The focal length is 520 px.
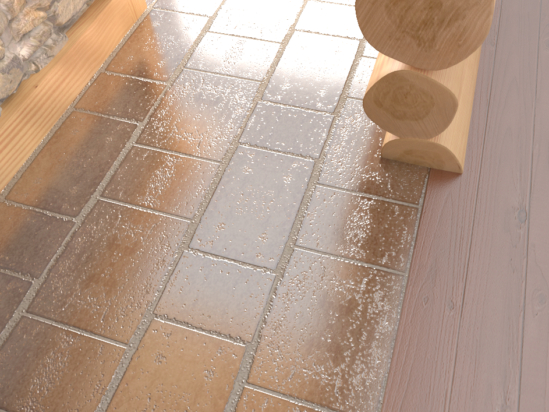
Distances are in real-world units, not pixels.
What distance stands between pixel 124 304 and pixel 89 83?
1.23m

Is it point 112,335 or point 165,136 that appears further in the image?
point 165,136

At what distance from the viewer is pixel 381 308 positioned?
1.73 meters

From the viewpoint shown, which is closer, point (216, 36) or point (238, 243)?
point (238, 243)

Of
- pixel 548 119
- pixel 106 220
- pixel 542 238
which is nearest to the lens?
pixel 542 238

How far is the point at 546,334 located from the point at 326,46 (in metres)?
1.63

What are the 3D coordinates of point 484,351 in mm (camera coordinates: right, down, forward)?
(662, 457, 1624)

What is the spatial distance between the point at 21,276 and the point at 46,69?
3.05 ft

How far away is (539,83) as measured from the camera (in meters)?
2.31

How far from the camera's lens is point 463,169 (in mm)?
2050

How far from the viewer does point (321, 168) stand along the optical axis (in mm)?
2099

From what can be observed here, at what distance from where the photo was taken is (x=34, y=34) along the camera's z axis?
2.20 metres

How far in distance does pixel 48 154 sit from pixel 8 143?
0.56ft

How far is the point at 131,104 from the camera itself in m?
2.39

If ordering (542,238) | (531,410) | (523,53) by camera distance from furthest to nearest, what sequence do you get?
1. (523,53)
2. (542,238)
3. (531,410)

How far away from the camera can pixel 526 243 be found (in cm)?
184

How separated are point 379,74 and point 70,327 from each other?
4.54 feet

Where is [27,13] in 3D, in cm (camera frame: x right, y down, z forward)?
(-102, -79, 212)

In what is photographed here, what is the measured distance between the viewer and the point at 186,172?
213 centimetres

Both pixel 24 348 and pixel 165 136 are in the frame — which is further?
pixel 165 136

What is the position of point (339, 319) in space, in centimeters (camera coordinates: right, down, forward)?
(21, 38, 172)

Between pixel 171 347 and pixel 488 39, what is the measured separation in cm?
205

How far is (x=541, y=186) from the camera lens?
6.49ft
